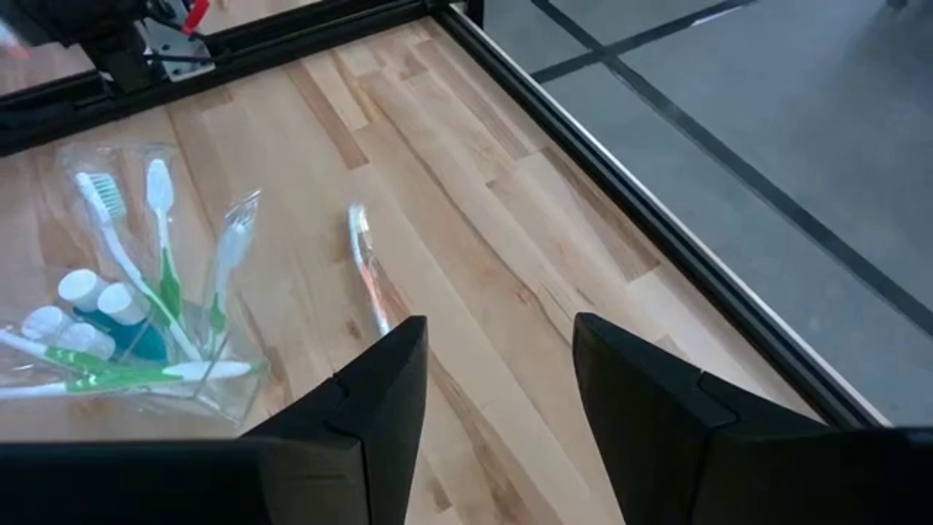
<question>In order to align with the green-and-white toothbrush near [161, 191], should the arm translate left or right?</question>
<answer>It's left for the green-and-white toothbrush near [161, 191].</answer>
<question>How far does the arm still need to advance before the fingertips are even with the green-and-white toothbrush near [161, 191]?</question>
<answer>About 18.1 cm along the axis.</answer>
